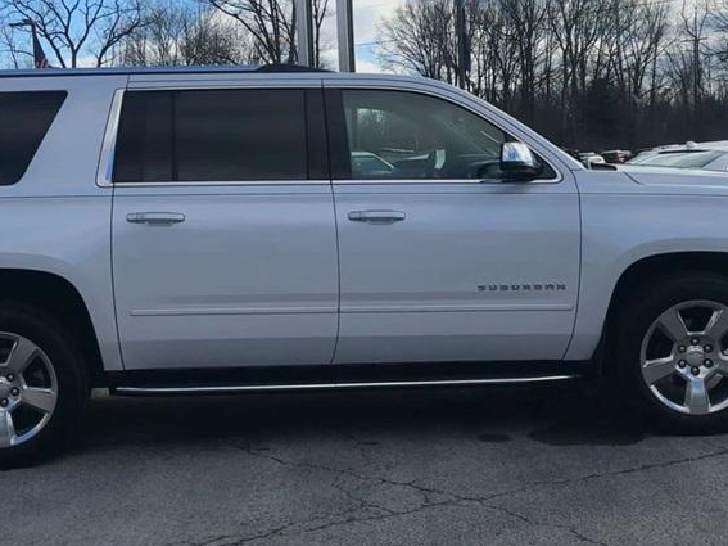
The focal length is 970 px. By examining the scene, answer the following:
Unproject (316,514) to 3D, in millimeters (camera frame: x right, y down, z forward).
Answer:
(-212, 1068, 4264)

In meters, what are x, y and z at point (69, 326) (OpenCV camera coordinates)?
(-1.57, 0.29, 5.05)

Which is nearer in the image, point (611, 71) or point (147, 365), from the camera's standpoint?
point (147, 365)

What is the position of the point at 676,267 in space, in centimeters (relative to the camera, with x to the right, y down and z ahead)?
(169, -3, 539)

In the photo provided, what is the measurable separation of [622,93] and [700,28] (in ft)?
31.6

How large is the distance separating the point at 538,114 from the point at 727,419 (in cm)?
6711

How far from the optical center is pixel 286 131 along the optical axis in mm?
5102

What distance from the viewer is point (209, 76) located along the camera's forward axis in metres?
5.18

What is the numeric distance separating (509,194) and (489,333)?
2.41 ft

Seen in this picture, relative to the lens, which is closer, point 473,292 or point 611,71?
point 473,292

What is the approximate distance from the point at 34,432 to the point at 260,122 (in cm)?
200

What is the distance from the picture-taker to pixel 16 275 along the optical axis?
483 cm

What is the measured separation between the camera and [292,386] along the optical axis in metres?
5.00

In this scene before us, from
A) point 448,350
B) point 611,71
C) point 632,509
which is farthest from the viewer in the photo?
point 611,71

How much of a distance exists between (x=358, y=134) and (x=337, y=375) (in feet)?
4.24

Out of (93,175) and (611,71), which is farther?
(611,71)

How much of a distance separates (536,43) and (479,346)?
70.3 metres

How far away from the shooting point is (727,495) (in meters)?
4.52

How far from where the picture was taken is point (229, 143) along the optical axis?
16.5 ft

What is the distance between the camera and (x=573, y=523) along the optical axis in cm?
417

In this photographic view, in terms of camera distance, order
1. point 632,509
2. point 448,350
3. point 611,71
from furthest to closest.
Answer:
point 611,71 > point 448,350 > point 632,509

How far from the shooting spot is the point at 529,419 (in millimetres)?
5833

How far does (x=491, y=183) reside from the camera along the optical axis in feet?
16.8
